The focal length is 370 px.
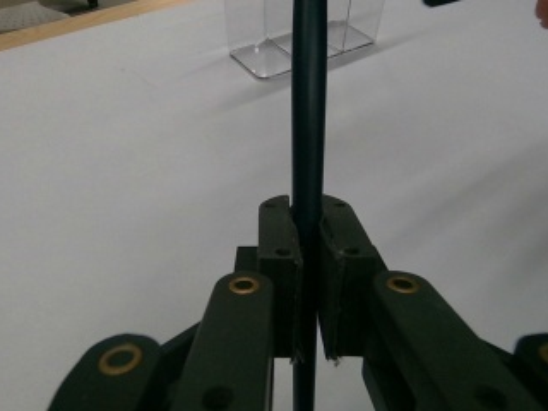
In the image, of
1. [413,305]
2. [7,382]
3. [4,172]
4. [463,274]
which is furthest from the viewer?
[4,172]

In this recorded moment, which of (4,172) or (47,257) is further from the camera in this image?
(4,172)

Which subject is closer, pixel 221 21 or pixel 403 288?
pixel 403 288

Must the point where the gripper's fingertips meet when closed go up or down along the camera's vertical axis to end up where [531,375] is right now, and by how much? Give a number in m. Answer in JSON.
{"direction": "down", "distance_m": 0.017}

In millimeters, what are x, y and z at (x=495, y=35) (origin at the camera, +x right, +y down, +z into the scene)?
(209, -161, 354)

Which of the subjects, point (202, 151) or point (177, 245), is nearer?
point (177, 245)

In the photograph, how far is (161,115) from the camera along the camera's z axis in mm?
271

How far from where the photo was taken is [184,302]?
0.573 ft

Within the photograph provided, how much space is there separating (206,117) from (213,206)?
0.283 ft

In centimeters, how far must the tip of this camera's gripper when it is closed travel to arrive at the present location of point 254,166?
12.7

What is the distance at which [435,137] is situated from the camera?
0.255m

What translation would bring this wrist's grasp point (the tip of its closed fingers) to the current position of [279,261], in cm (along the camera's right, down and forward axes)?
(-0.5, 0.4, -3.9)

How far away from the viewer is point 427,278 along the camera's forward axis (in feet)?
0.603

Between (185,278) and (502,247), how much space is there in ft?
0.538

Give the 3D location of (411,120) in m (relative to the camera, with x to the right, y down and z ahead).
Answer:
(0.098, -0.060, 0.267)

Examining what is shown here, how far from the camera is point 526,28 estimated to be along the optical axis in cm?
36.2

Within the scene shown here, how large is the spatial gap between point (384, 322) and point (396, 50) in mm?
325

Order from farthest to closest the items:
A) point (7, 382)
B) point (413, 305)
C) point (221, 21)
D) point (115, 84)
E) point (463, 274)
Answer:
point (221, 21) > point (115, 84) > point (463, 274) > point (7, 382) > point (413, 305)

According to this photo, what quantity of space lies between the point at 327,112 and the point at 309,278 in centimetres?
20.6

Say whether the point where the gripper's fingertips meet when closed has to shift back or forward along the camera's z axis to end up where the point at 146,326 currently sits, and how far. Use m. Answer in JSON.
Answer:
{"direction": "forward", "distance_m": 0.053}

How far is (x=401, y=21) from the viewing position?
1.221 feet

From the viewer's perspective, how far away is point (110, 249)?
0.638 feet

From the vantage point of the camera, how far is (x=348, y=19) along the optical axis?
30.7 centimetres

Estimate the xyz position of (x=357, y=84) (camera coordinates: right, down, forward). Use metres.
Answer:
(0.066, -0.096, 0.298)

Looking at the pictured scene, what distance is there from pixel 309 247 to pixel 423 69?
28.2 centimetres

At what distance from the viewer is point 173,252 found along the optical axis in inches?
7.62

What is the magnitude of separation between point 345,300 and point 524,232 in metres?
0.174
